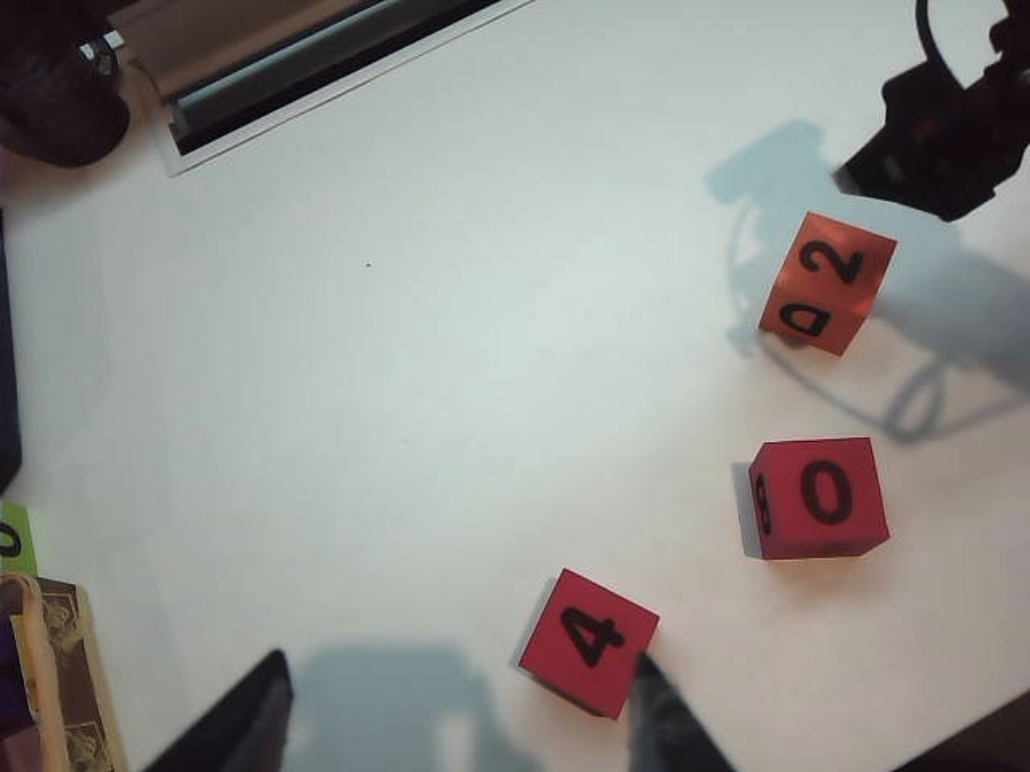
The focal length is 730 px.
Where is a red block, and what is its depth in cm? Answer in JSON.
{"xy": [588, 639], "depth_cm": 34.4}
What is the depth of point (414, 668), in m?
0.397
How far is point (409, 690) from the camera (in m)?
0.393
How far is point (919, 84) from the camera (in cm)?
28.5
